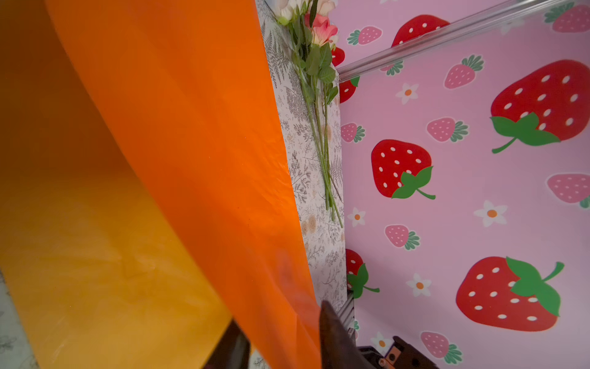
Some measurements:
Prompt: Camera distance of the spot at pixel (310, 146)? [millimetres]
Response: 479 millimetres.

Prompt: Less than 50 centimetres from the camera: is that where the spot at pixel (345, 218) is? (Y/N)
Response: N.

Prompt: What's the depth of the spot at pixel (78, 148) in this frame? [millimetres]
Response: 133 millimetres.

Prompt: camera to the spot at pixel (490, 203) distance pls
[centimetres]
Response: 53.1 centimetres.

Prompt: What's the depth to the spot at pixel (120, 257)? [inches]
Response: 6.0 inches.

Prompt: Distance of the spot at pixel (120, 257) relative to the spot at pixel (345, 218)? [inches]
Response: 26.2 inches.

